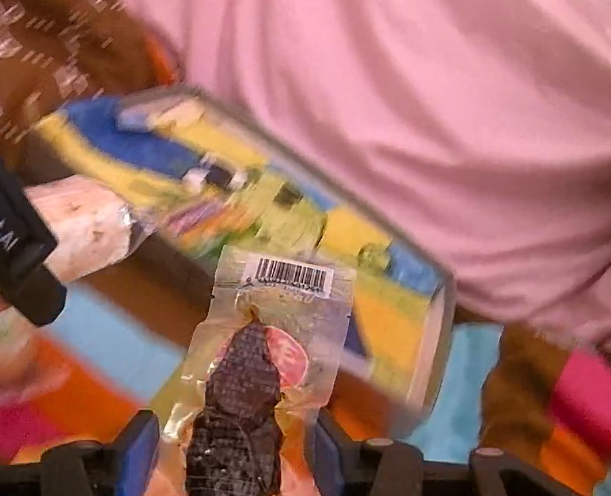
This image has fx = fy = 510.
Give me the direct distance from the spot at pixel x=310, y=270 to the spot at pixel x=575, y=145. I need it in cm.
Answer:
approximately 47.9 cm
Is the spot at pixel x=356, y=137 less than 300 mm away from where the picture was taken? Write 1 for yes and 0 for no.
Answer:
0
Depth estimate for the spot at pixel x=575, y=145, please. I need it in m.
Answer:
approximately 0.515 m
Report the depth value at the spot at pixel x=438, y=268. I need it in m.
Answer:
approximately 0.521 m
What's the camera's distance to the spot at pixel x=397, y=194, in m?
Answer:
approximately 0.539 m
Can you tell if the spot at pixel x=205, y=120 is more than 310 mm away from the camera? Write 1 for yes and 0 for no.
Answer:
1
